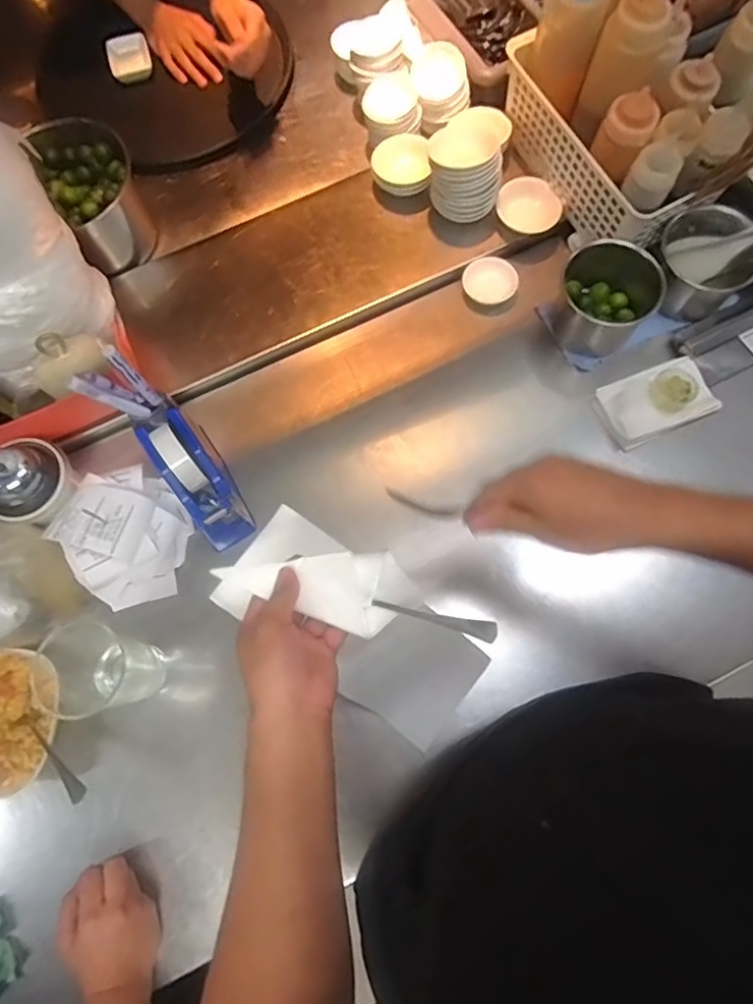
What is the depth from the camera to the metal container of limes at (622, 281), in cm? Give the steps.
Opposite edges: (603, 239), (602, 358)
Physical size parallel to the image plane ≈ 14.9 cm
Size in the image = √((603 - 602)² + (358 - 239)²) = 119 px
Focal length ≈ 590 px
Distance from the camera = focal length · physical size / size in the image = 590 · 14.9 / 119 = 73.9 cm
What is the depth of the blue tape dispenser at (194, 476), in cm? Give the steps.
Opposite edges: (154, 411), (240, 542)
Physical size parallel to the image plane ≈ 18.5 cm
Size in the image = √((240 - 154)² + (542 - 411)²) = 157 px
Distance from the camera = focal length · physical size / size in the image = 590 · 18.5 / 157 = 69.5 cm
